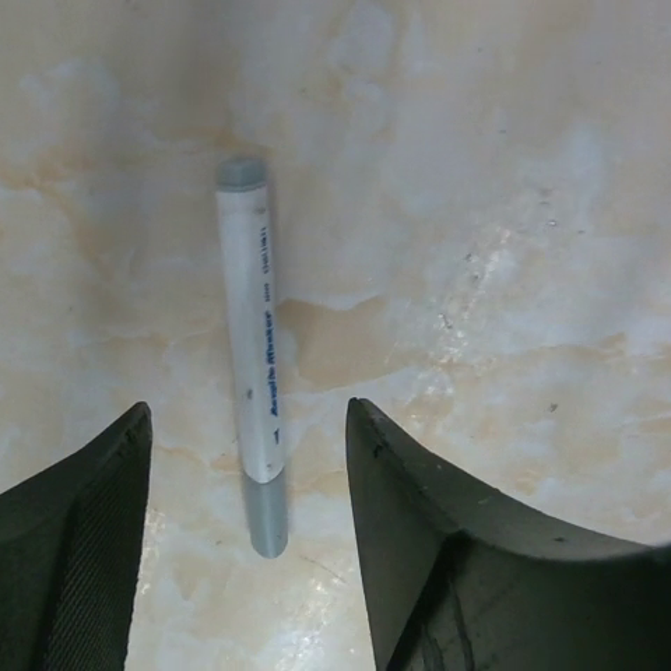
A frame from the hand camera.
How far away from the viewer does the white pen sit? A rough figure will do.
17 centimetres
